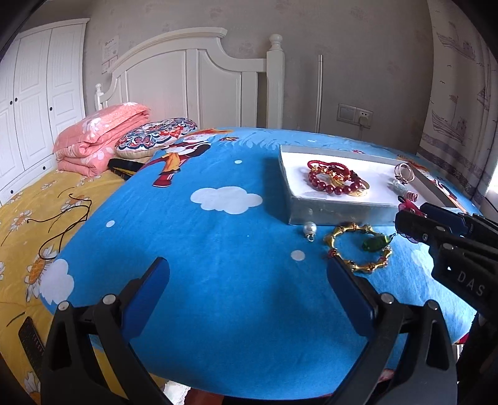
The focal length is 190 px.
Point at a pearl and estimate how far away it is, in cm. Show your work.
Pixel: (309, 229)
Endpoints: (307, 240), (311, 221)
Apparent size = sqrt((311 - 307)^2 + (240 - 221)^2) = 19 px
Physical size ≈ 1.8 cm
Depth = focal length * physical size / apparent size = 190 * 1.8 / 19 = 18.0 cm
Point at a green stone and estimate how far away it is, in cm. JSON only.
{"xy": [378, 242], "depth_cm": 15.4}
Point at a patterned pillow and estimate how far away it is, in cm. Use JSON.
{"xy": [155, 137], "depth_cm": 61.9}
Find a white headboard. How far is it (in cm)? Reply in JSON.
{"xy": [186, 83], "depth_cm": 86.5}
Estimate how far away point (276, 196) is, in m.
0.241
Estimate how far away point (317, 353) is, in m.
0.090
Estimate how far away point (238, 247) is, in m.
0.171
